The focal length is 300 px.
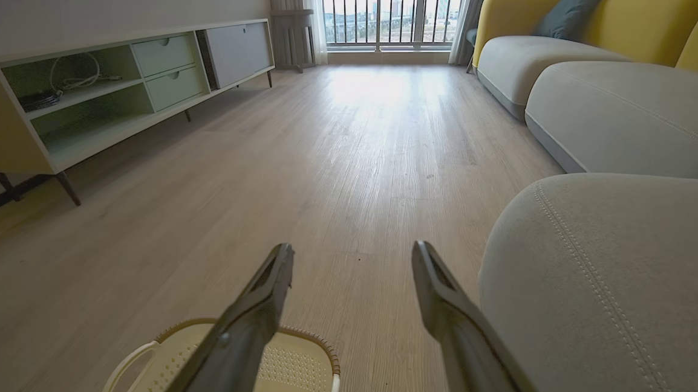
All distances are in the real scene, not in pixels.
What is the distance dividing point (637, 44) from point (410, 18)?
2.37 meters

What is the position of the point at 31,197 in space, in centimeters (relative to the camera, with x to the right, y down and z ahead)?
(-129.8, 0.7, 117.2)

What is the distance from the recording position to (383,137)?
152.5 centimetres

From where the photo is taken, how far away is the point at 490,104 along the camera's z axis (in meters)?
1.92

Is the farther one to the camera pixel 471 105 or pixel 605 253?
pixel 471 105

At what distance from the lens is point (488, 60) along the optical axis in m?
2.10

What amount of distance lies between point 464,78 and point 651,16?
135.4cm

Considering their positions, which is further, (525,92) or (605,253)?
(525,92)

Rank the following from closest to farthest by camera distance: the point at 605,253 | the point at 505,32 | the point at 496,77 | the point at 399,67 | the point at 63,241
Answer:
the point at 605,253 → the point at 63,241 → the point at 496,77 → the point at 505,32 → the point at 399,67

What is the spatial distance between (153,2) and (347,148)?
1.49 metres

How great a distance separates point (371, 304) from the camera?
2.220 feet

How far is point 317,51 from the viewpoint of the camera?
3324mm

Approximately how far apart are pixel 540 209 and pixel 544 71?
4.044 ft

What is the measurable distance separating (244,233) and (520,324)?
77.4cm

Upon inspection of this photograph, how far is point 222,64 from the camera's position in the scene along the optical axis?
1.81 metres

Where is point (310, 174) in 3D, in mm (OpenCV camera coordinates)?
(-157, -85, 1224)

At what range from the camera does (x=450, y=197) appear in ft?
3.40

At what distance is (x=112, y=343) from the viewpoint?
617mm

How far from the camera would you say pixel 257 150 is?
4.766 ft

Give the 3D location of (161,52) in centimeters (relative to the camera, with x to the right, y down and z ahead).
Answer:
(-87.8, -67.3, 139.2)

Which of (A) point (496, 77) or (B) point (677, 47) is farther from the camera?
(A) point (496, 77)

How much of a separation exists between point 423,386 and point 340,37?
12.110 ft

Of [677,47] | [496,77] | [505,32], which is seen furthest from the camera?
[505,32]
